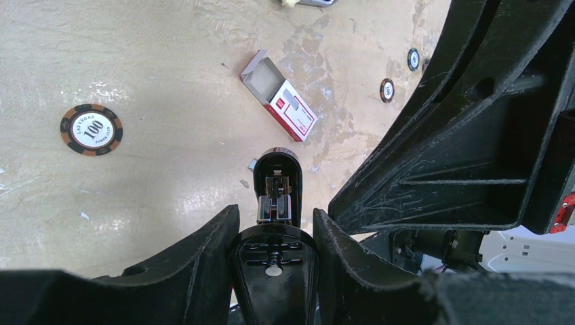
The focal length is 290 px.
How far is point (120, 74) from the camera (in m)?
0.230
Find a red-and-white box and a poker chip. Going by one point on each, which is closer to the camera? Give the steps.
Red-and-white box: pixel (272, 89), depth ~ 31.8 cm
Poker chip: pixel (90, 124), depth ~ 21.9 cm
Depths: 21.9 < 31.8
Closer to the camera: poker chip
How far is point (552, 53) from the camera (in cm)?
9.7
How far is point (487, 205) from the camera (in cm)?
13.3
